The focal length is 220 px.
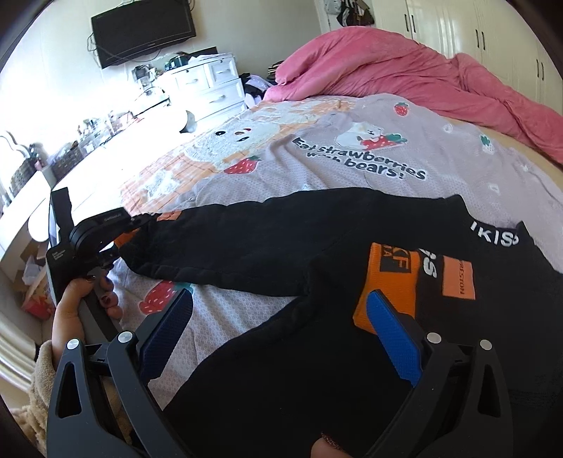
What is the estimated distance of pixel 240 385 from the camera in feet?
0.405

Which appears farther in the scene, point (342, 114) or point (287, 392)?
point (342, 114)

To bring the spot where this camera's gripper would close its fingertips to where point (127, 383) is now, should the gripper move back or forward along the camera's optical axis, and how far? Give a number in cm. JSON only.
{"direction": "back", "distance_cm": 8.9}

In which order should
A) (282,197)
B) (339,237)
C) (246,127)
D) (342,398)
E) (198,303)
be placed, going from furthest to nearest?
1. (246,127)
2. (282,197)
3. (339,237)
4. (198,303)
5. (342,398)

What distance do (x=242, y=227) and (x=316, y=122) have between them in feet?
1.341

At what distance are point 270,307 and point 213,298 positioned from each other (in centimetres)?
5.7

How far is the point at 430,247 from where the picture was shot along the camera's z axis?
0.622 feet

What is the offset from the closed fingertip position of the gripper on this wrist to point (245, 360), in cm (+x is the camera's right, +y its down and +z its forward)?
(-2.6, 5.8, 0.8)

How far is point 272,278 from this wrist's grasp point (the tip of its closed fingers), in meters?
0.068

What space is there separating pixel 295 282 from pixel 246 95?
5.390 feet

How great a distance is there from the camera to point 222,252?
23.6 cm

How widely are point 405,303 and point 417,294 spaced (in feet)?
0.055

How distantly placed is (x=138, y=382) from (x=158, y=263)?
227mm

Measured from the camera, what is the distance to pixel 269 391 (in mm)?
120

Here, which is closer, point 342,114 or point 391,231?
point 391,231

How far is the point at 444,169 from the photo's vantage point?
0.278 metres

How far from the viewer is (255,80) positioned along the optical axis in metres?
1.415

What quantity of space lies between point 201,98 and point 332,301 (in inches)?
59.06

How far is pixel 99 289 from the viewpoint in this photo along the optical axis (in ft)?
0.536

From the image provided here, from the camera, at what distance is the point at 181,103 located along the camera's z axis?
110.0 cm

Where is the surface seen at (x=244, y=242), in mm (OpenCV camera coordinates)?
(-40, 12, 239)

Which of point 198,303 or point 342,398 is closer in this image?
point 342,398

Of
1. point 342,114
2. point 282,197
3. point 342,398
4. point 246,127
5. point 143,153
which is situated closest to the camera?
point 342,398

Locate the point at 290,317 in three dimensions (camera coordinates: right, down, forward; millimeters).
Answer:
(8, 68, 164)

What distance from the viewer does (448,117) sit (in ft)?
1.733

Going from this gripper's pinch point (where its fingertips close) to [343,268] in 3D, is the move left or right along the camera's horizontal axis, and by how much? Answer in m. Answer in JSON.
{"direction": "right", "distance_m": 0.056}

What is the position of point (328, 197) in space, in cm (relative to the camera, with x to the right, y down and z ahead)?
(5.9, -4.2, 25.9)
